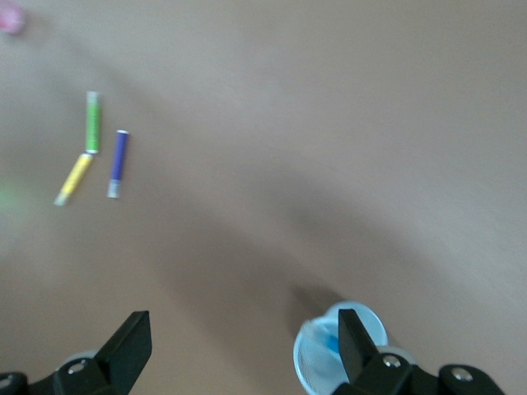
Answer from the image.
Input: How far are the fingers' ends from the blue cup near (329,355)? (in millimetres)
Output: 282 mm.
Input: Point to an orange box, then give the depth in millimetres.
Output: I don't see an orange box.
